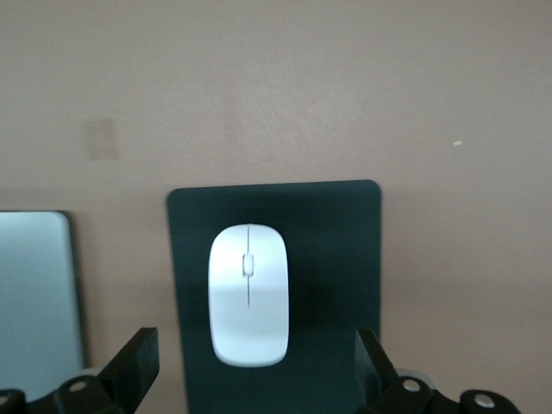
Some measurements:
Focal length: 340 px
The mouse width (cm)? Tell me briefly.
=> Around 5.8cm, I'd say.
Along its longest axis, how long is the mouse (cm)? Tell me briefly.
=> Looks like 11.1cm.
